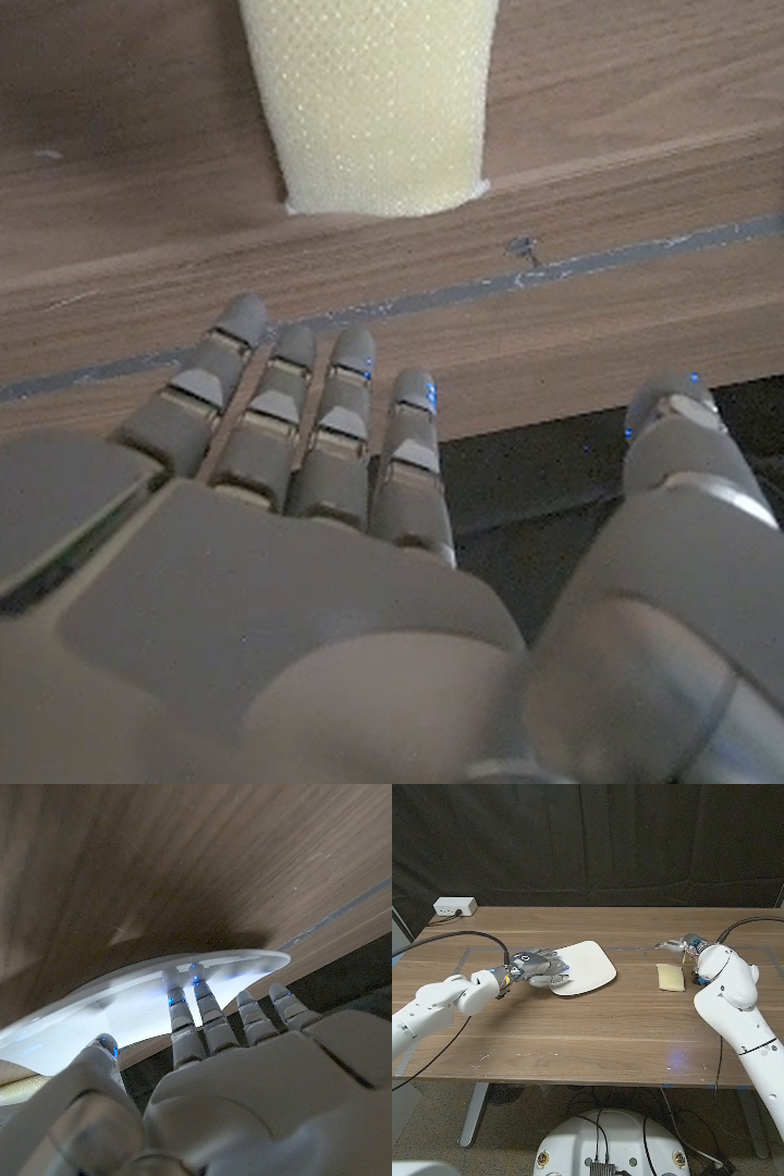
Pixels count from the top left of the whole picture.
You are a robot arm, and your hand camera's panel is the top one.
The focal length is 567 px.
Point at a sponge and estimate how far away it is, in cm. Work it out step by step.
Pixel: (369, 62)
Edge pixels: (253, 65), (488, 65)
Apparent span = 488 - 253 = 235 px
True span ~ 7.0 cm
Depth = focal length * true span / apparent span = 567 * 7.0 / 235 = 16.9 cm
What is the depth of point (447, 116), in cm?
18.3
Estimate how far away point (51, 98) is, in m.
0.17
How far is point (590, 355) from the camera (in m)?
0.42
